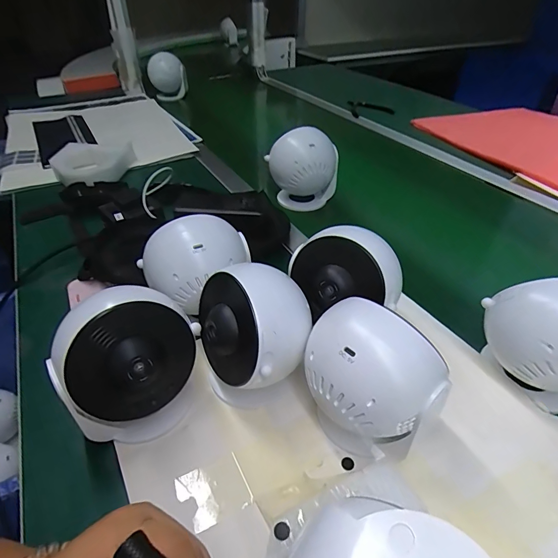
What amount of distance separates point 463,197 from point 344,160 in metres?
0.406

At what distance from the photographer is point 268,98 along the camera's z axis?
145.1 centimetres

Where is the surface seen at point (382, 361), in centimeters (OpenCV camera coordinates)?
(7.0, 5.6, 25.8)

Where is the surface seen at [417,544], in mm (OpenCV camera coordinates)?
(57, 110, 157)

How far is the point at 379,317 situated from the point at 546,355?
0.148 meters

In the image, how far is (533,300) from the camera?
0.312m

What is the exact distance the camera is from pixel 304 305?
0.321m

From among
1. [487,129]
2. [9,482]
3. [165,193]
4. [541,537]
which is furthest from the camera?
[487,129]

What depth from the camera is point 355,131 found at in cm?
105.5

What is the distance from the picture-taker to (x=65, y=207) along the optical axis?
0.640m

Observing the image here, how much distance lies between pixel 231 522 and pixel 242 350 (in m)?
0.126

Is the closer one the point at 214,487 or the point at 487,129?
the point at 214,487

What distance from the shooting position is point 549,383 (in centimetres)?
31.5

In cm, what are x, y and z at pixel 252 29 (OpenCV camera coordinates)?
(-8.8, -81.1, 123.7)

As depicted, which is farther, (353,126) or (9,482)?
(353,126)

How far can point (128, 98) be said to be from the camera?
3.905 feet

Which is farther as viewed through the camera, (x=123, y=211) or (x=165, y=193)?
(x=165, y=193)

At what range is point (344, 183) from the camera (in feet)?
4.049

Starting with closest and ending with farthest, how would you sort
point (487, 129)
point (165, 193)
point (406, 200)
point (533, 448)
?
point (533, 448), point (165, 193), point (487, 129), point (406, 200)

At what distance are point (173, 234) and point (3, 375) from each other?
657mm

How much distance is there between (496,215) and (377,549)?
4.135 ft

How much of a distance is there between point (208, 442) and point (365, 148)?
0.990 m

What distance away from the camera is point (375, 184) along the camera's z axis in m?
1.226
